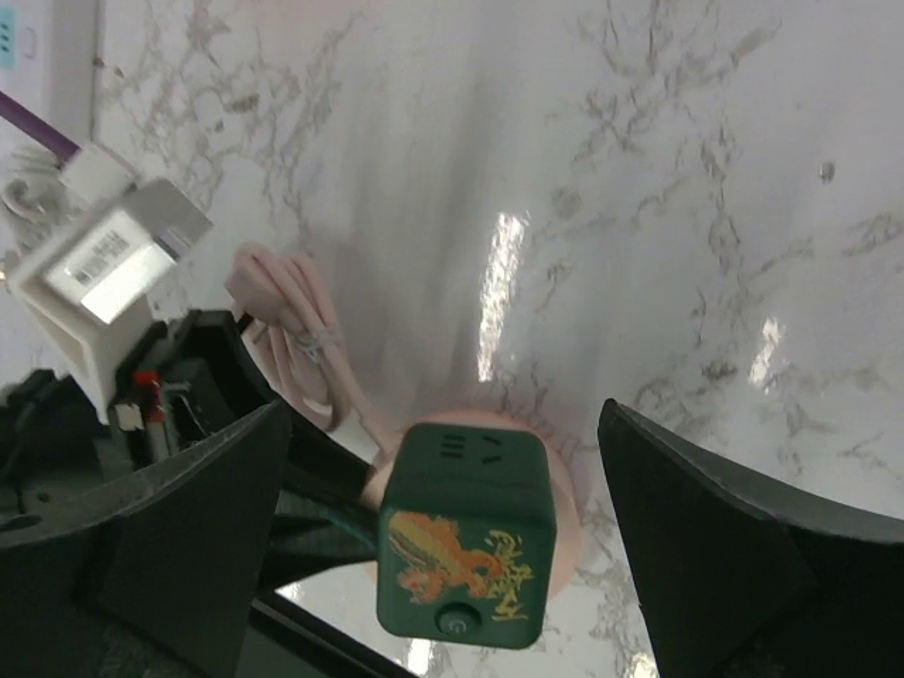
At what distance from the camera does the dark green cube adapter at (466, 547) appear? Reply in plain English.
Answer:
Relative to the camera, the dark green cube adapter at (466, 547) sits at a depth of 17.1 cm.
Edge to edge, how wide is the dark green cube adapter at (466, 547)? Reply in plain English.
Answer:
The width across the dark green cube adapter at (466, 547) works out to 5.5 cm.
